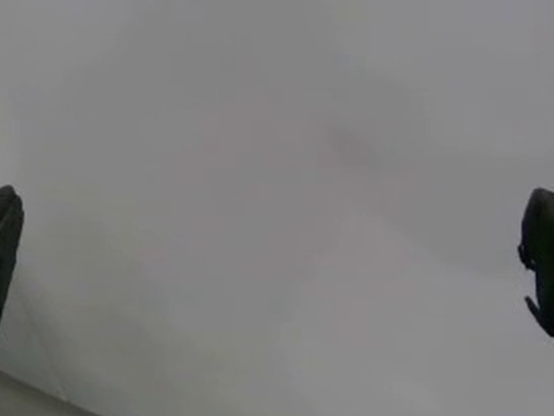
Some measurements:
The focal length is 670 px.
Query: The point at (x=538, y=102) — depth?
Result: about 21.6 centimeters
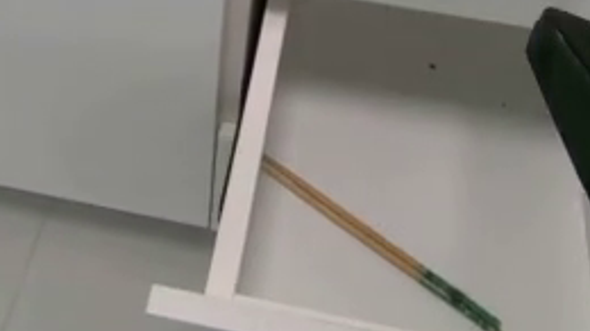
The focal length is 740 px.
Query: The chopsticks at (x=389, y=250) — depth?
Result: about 60.3 centimeters
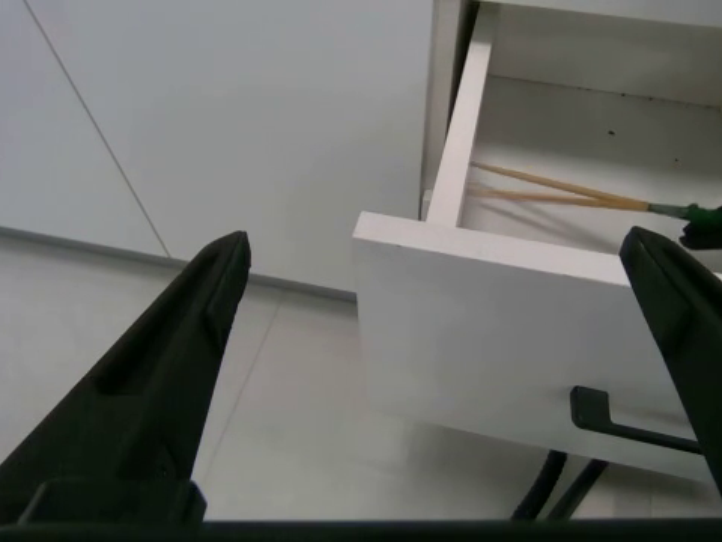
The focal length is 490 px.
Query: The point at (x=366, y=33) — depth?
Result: about 40.6 centimeters
